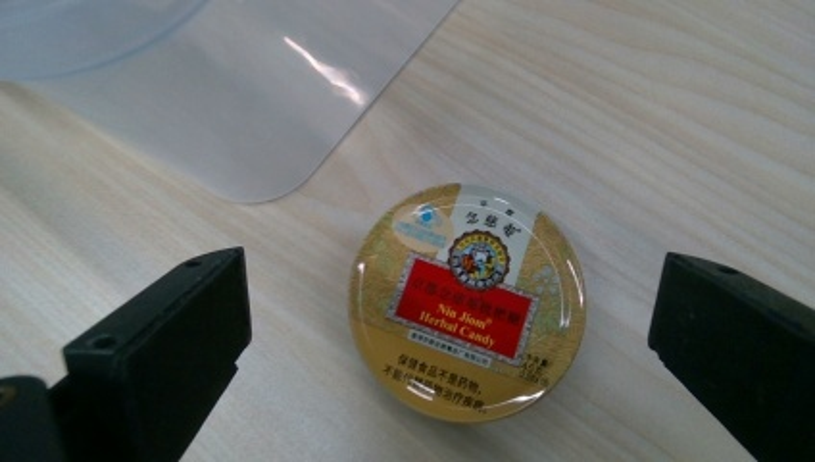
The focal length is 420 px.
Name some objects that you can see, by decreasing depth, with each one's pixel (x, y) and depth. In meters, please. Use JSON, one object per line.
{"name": "translucent plastic container", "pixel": [246, 99], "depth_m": 0.164}
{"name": "round gold candy tin", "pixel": [468, 301], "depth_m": 0.123}

